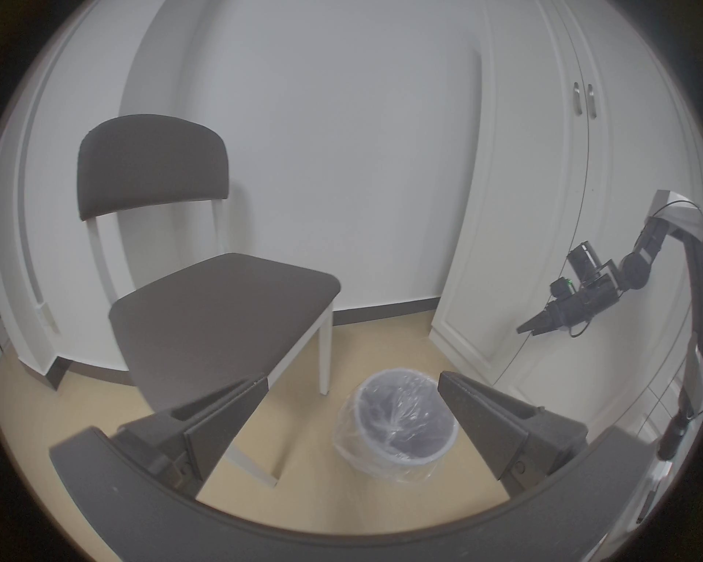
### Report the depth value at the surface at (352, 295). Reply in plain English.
The distance between the lens and the surface at (352, 295) is 898 millimeters.

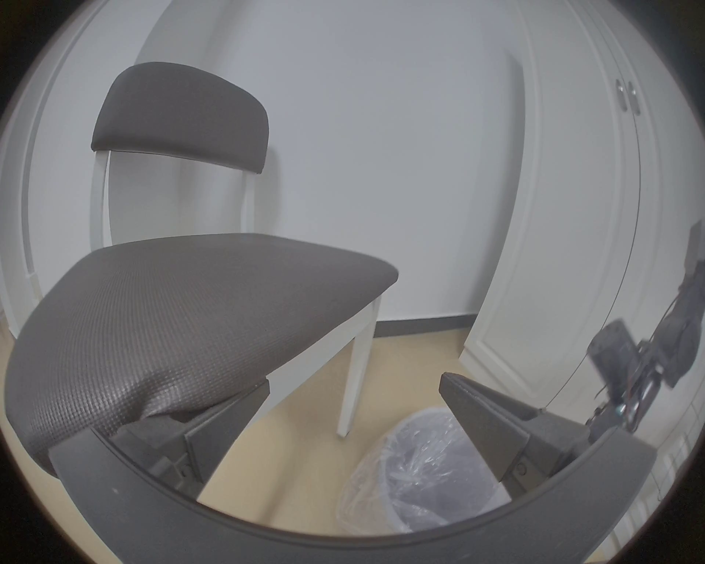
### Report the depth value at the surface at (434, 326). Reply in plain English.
The distance between the lens and the surface at (434, 326) is 853 millimeters.

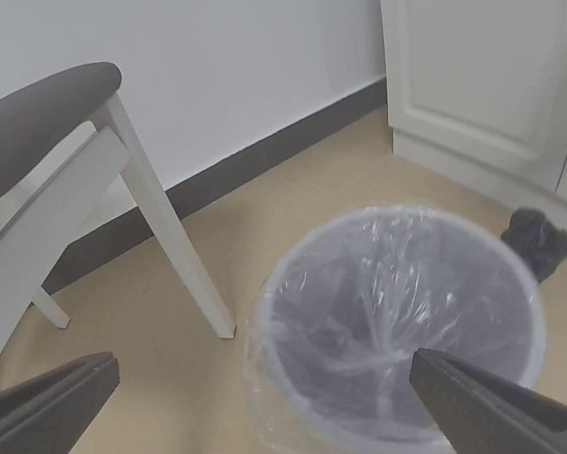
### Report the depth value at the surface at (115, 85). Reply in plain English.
The distance between the lens and the surface at (115, 85) is 229 millimeters.

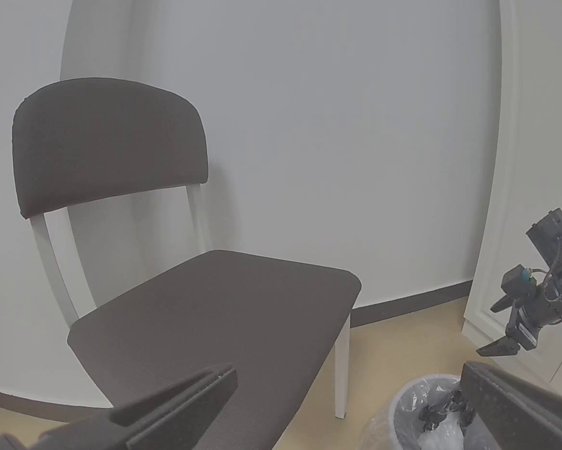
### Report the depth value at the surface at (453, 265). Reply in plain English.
The distance between the lens and the surface at (453, 265) is 913 millimeters.

